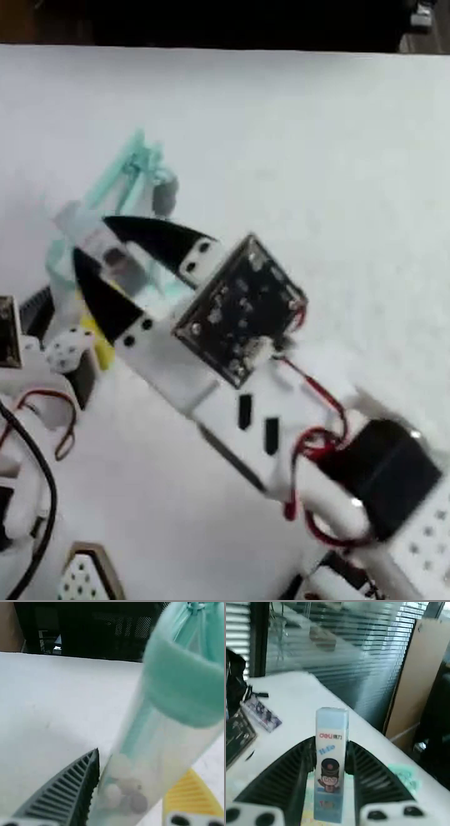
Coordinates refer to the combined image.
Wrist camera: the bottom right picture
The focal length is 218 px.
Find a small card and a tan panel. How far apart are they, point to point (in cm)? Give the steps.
Small card: at (260, 714), depth ≈ 52.1 cm
Tan panel: at (423, 675), depth ≈ 121.3 cm
Difference in the image plane ≈ 68.6 cm
Depth difference = 121.3 − 52.1 = 69.2 cm
Total distance = √(difference in the image plane² + depth difference²) = √(68.6² + 69.2²) = 97.4 cm
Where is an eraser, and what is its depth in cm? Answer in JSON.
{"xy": [331, 724], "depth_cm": 12.5}
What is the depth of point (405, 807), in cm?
7.9
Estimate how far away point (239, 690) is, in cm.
47.9
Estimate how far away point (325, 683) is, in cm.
94.0
